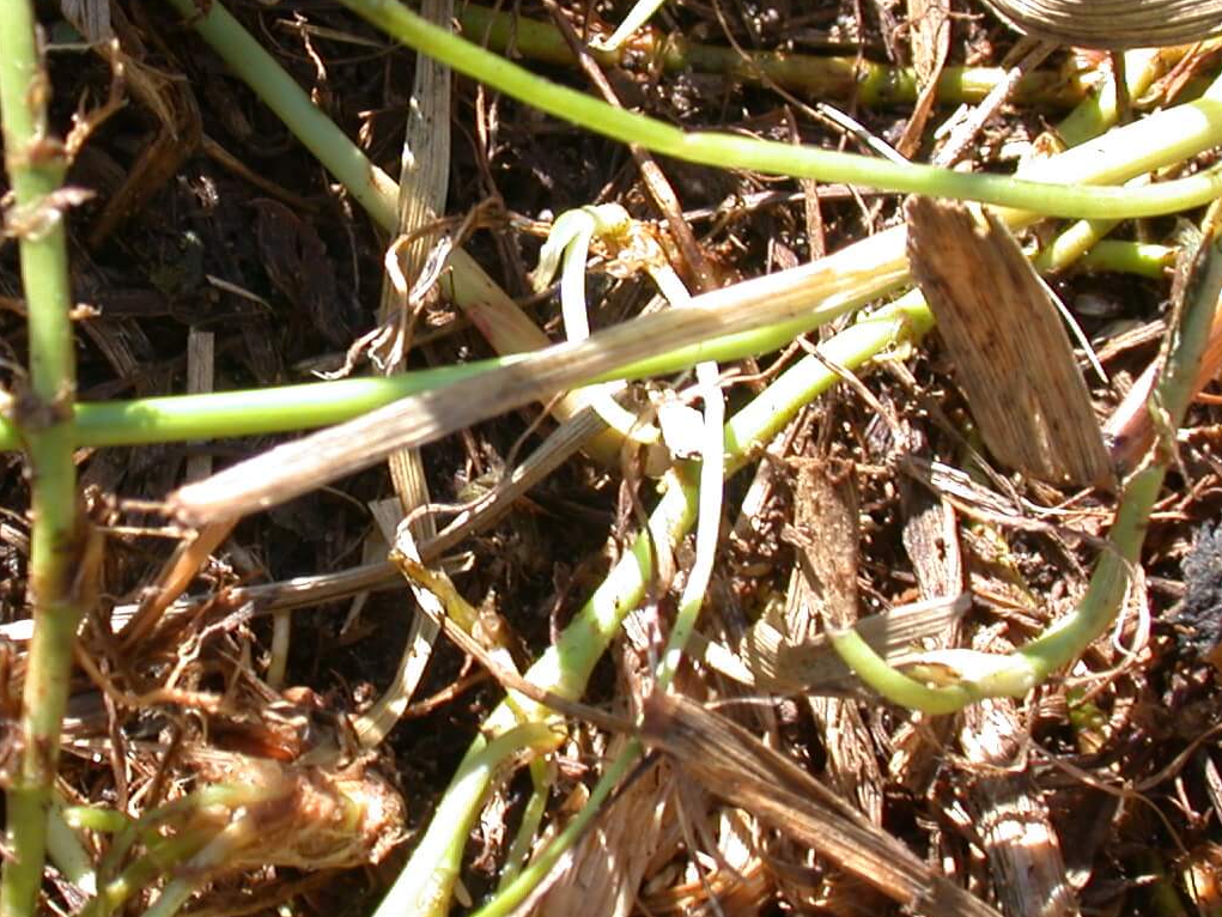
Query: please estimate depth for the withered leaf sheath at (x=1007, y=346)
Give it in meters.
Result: about 0.191 m
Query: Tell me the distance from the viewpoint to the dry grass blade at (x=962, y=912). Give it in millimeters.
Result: about 197 mm
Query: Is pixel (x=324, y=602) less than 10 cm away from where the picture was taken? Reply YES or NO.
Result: NO
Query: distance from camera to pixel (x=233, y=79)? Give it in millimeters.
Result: about 220 mm
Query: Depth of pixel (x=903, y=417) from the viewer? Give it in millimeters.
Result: about 218 mm
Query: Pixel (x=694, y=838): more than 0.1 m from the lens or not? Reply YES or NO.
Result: YES
